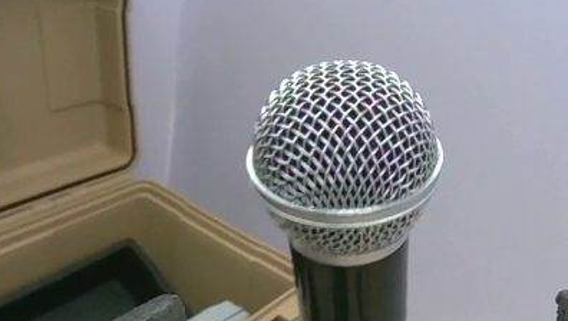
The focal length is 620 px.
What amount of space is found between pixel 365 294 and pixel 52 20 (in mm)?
495

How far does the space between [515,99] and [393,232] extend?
0.339 metres

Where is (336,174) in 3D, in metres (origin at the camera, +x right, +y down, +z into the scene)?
(0.013, 0.003, 0.150)

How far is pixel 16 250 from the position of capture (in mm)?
561

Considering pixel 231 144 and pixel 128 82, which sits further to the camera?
pixel 231 144

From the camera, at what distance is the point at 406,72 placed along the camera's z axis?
1.723 feet

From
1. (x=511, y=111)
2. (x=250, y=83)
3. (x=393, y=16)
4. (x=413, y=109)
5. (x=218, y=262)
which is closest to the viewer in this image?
(x=413, y=109)

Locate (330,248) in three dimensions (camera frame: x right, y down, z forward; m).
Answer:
(0.012, 0.023, 0.162)

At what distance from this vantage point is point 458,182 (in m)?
0.509

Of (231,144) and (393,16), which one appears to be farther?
(231,144)

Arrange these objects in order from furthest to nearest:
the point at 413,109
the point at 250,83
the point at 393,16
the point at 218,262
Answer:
the point at 250,83 → the point at 218,262 → the point at 393,16 → the point at 413,109

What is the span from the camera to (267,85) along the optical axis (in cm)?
65.0

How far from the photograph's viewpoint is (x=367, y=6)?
0.540 meters

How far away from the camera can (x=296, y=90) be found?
0.160m

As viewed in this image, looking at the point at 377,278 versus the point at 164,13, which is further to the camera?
the point at 164,13

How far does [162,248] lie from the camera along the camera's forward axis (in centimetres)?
65.3

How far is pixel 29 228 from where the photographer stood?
57.2cm

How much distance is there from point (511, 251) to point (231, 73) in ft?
1.149

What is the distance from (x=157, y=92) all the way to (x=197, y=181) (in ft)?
0.368

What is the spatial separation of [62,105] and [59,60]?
0.042 meters

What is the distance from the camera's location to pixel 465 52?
0.481m

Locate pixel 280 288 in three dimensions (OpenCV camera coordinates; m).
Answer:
(-0.002, 0.118, 0.568)

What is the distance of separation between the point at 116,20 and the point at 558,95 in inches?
15.74
